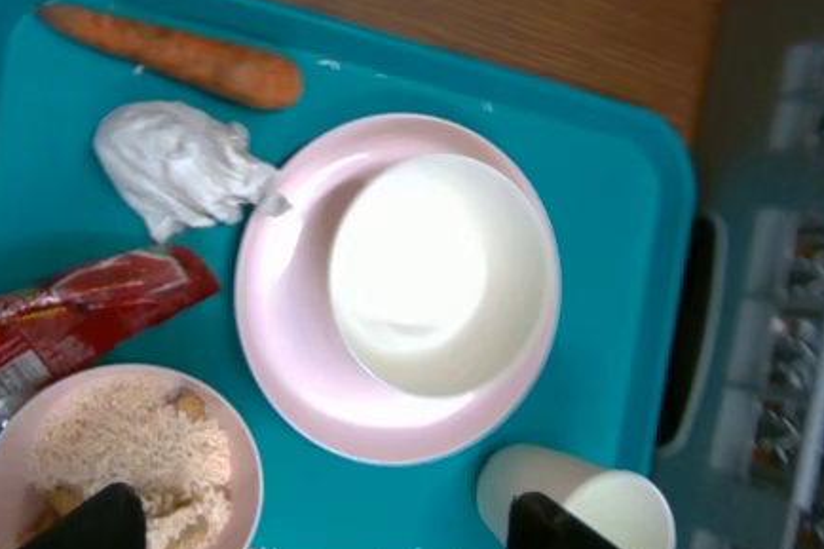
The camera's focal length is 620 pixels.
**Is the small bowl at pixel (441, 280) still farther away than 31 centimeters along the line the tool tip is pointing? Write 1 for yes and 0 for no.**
0

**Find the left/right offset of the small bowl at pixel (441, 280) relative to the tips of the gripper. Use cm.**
6.4 right

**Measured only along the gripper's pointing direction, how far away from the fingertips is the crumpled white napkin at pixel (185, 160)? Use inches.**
7.8

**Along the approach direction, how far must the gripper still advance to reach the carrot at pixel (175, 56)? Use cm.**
23.9

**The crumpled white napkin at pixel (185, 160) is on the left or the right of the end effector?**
left

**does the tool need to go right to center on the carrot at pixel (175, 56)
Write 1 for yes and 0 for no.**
0

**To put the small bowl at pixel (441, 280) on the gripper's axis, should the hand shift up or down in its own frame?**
down

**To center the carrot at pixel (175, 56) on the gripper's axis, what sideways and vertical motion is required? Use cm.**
7.2 left and 4.7 up

